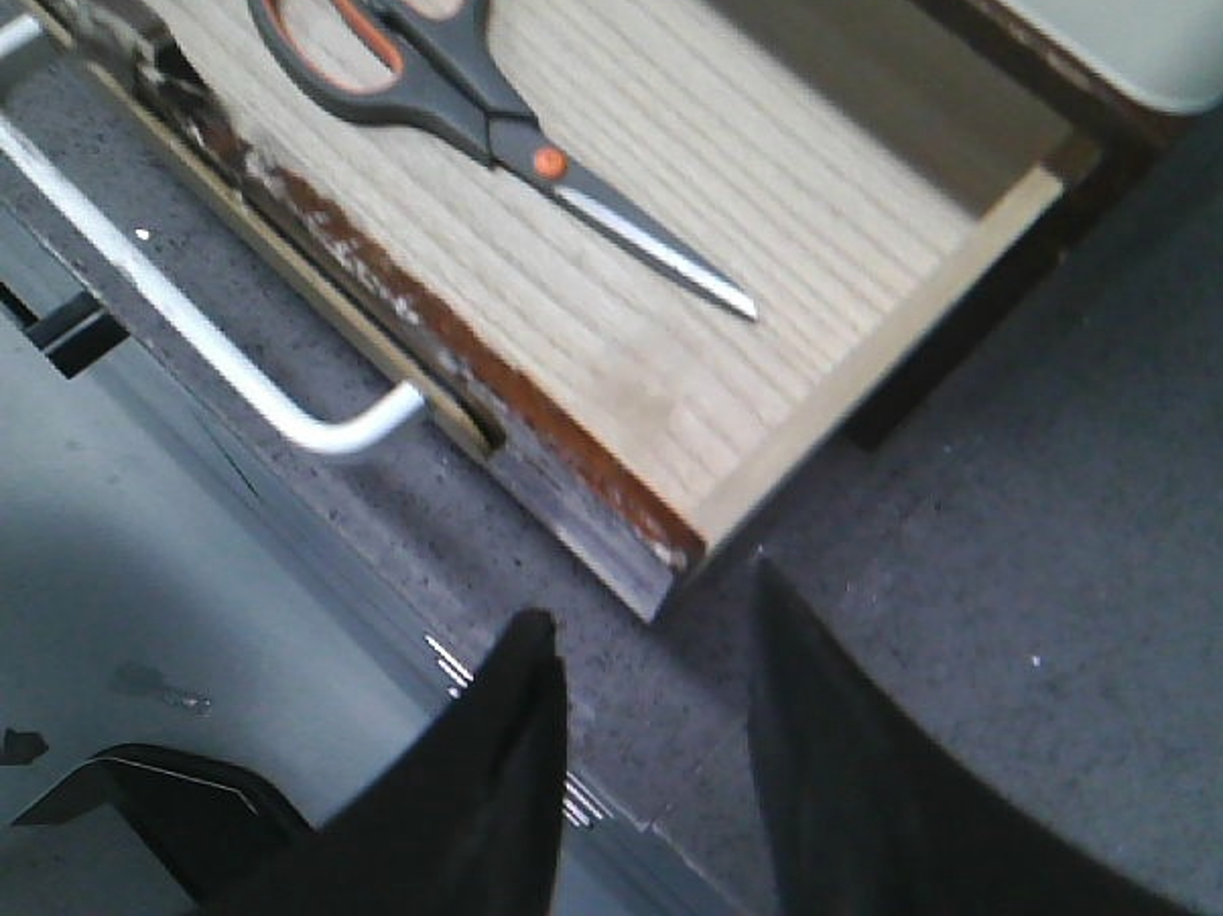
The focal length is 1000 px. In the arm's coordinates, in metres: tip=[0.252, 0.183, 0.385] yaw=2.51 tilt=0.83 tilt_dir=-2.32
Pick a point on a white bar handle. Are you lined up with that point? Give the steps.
White bar handle: at (336, 439)
Where the gripper would land, going straight down: (571, 837)
Error right in the image ≈ -0.065 m
Error up in the image ≈ 0.079 m
Image right, in the arm's axes = (cos(yaw), sin(yaw)) = (cos(2.51), sin(2.51)) = (-0.807, 0.590)
Image up, in the arm's axes = (-sin(yaw), cos(yaw)) = (-0.590, -0.807)
Move = error right * image right + error up * image up = -0.065 * (-0.807, 0.590) + 0.079 * (-0.590, -0.807) = (0.006, -0.102) m
New position = tip + move = (0.252, 0.183) + (0.006, -0.102) = (0.258, 0.081) m
Length of the move = sqrt(0.006^2 + (-0.102)^2) = 0.102 m
Lined up (within 0.02 m)? 0.102 >= 0.02, so no
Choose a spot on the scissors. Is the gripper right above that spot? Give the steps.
Scissors: at (449, 92)
Where the gripper would land, going straight down: (571, 837)
Error right in the image ≈ -0.048 m
Error up in the image ≈ 0.204 m
Image right, in the arm's axes = (cos(yaw), sin(yaw)) = (cos(2.51), sin(2.51)) = (-0.807, 0.590)
Image up, in the arm's axes = (-sin(yaw), cos(yaw)) = (-0.590, -0.807)
Move = error right * image right + error up * image up = -0.048 * (-0.807, 0.590) + 0.204 * (-0.590, -0.807) = (-0.082, -0.193) m
New position = tip + move = (0.252, 0.183) + (-0.082, -0.193) = (0.170, -0.010) m
Length of the move = sqrt((-0.082)^2 + (-0.193)^2) = 0.210 m
Lined up (within 0.02 m)? 0.210 >= 0.02, so no
